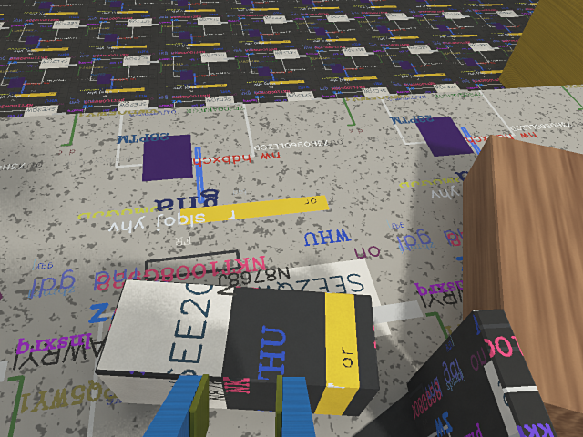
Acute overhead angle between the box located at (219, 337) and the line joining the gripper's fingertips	2 degrees
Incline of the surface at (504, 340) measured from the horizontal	0 degrees
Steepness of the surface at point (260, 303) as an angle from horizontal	0 degrees
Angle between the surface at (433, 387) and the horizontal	90 degrees
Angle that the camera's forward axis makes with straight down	39 degrees
